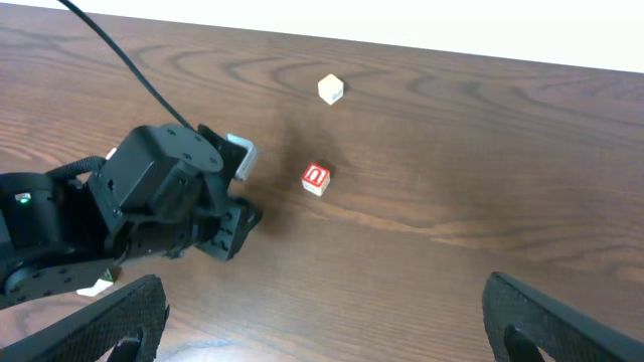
Input: For this image, is point (579, 105) less than 0.8 m away from the camera?
Output: yes
Input: From this vantage point, how far off is point (490, 172) (meters)? Leave out the unit.
Output: 0.476
Input: Point (617, 259) vs point (212, 37), which is nearer the lens?
Output: point (617, 259)
Input: What's the distance to point (625, 122) from the camera position (meters)? Leave out the unit.
Output: 0.497
Input: Range to point (328, 23) (meters)? Leave out the unit.
Output: 0.598
Input: What distance is point (233, 223) from the camera at (meters)? Leave out the unit.
Output: 0.341
